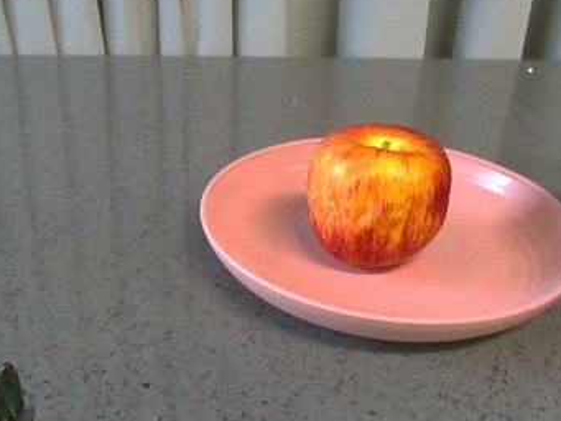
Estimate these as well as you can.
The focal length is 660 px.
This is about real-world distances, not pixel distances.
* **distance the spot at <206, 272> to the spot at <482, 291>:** 13.5 cm
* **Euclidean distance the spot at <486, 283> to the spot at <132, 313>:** 17.2 cm
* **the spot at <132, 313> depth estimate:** 29.8 cm
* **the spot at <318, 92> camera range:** 61.8 cm
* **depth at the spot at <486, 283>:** 33.0 cm
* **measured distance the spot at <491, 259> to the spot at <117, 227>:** 20.4 cm
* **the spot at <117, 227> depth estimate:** 37.0 cm
